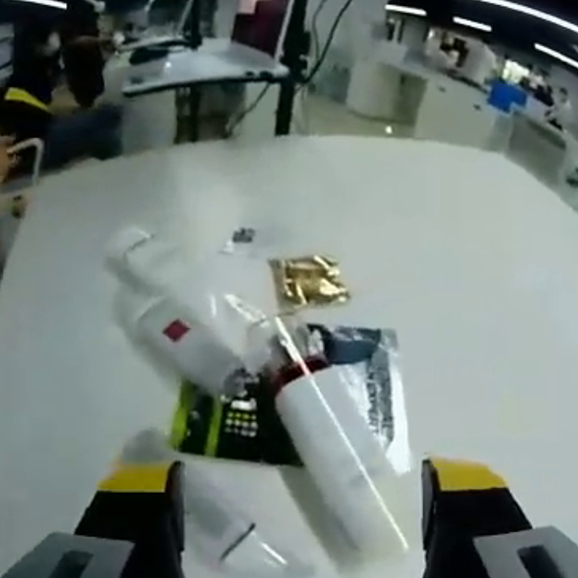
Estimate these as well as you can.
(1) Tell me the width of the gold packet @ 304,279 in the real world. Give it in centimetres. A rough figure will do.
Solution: 6 cm
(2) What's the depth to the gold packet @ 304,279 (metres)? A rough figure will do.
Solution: 0.31 m
